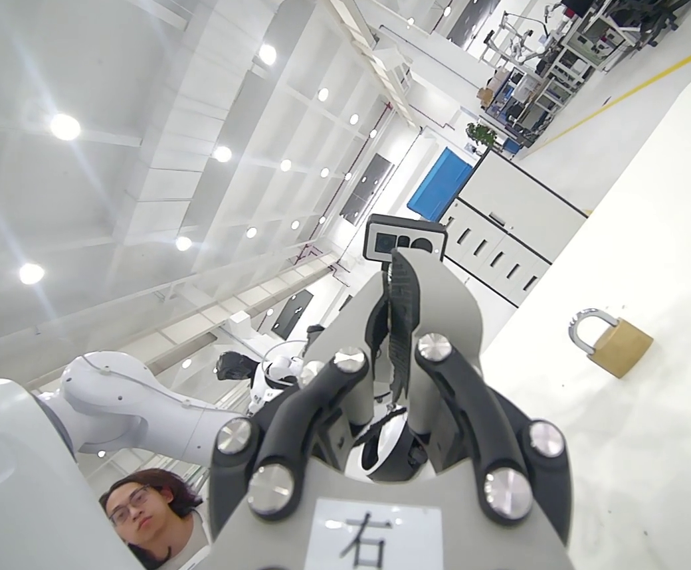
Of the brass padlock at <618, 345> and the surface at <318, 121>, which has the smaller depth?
brass padlock at <618, 345>
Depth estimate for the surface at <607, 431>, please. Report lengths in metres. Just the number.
0.22
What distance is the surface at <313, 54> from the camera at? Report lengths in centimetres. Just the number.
416
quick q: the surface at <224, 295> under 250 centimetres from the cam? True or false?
False
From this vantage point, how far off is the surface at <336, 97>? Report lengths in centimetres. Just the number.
514
